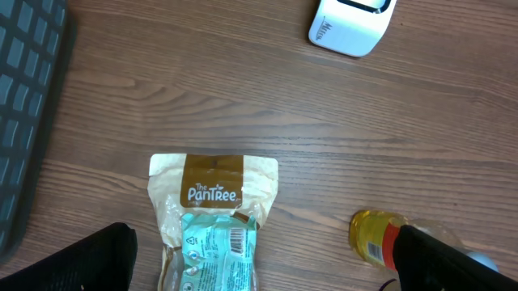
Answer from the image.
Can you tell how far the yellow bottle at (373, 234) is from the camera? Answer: Around 28.3 centimeters.
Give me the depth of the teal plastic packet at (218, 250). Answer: Around 27.1 centimeters.
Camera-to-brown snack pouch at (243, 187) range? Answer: Around 30.2 centimeters.
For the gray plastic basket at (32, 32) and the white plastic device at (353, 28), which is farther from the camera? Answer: The white plastic device.
